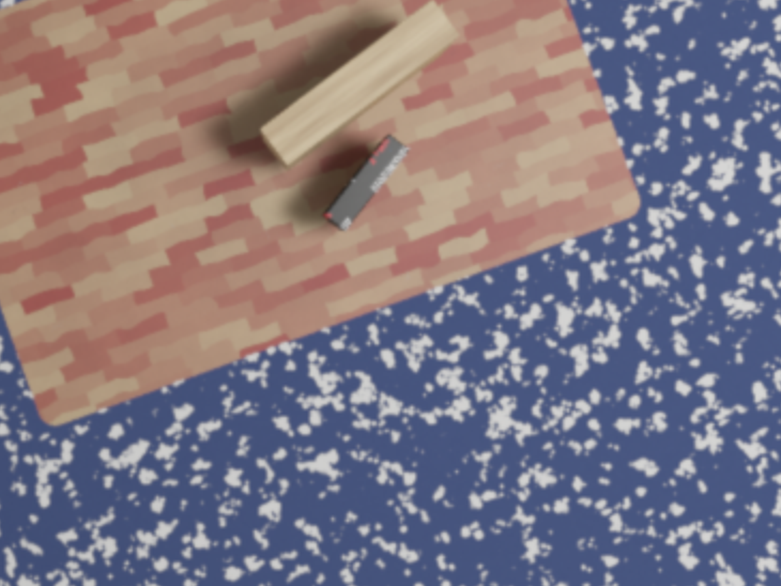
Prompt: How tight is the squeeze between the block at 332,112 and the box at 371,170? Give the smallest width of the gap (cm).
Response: 1.9 centimetres

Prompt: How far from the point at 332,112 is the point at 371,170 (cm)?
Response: 4.5 centimetres

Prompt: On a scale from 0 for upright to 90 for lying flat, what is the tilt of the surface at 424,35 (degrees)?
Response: 90 degrees

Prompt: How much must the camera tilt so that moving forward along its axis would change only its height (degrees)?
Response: 5 degrees

